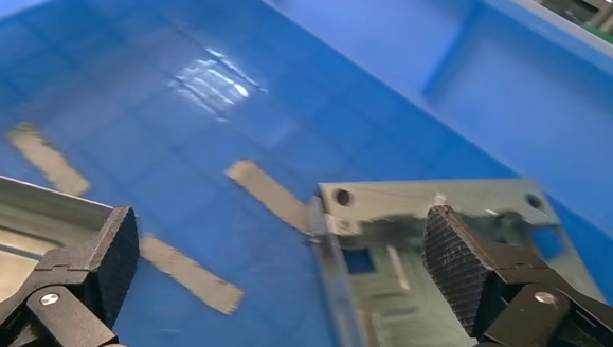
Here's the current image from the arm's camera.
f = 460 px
Checking point x=345, y=95 against point x=10, y=316, the one with less depth is point x=10, y=316.
Of point x=327, y=201 and point x=324, y=80, the more remote from the camera is point x=324, y=80.
From the lens, point x=289, y=132 is about 29 cm away.
